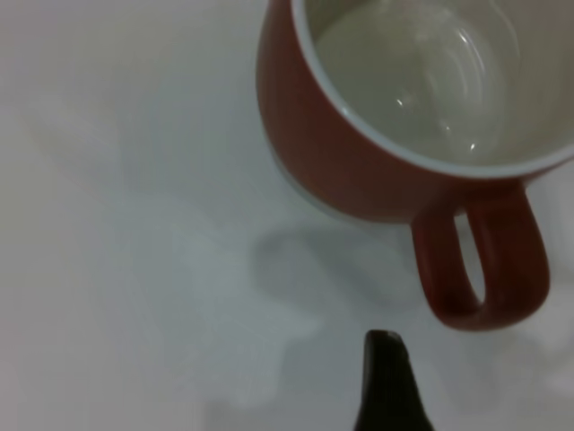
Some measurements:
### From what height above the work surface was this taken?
~20.7cm

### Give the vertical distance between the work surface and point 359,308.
~0.0cm

